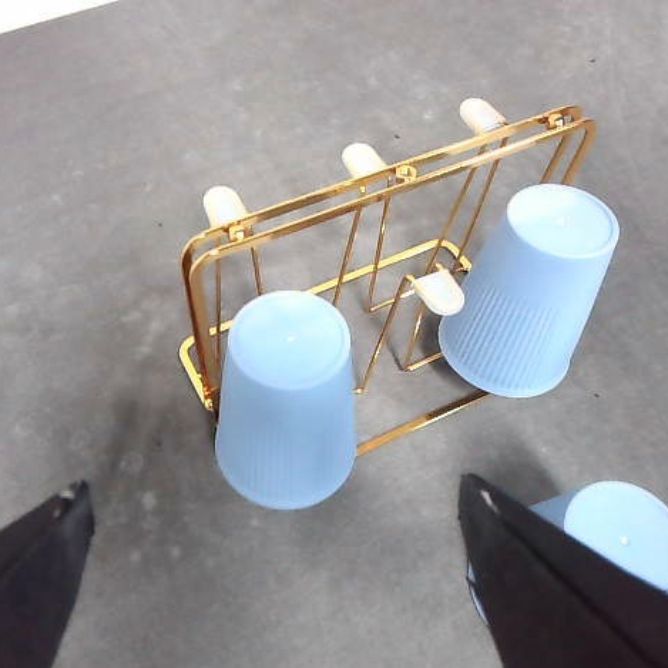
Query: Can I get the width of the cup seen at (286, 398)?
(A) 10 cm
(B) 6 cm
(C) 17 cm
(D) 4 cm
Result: (B) 6 cm
